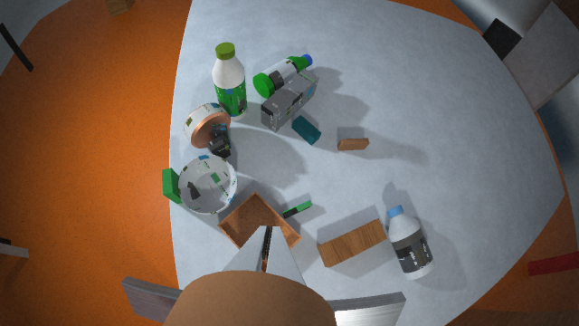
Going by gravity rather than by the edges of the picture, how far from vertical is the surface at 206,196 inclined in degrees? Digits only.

90

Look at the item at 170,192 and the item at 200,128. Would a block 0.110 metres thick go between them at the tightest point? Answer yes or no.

no

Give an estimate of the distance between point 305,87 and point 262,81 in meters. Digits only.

0.086

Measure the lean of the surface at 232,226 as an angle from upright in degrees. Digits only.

90

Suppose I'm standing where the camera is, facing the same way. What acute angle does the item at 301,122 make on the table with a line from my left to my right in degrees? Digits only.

45

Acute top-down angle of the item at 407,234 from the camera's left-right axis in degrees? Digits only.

67

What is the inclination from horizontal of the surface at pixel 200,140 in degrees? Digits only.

90

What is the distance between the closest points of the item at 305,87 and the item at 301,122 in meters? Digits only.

0.015

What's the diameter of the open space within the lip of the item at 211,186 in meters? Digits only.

0.098

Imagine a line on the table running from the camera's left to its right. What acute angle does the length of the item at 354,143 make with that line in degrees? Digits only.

7

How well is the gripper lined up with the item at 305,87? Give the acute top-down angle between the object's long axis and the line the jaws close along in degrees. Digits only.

53

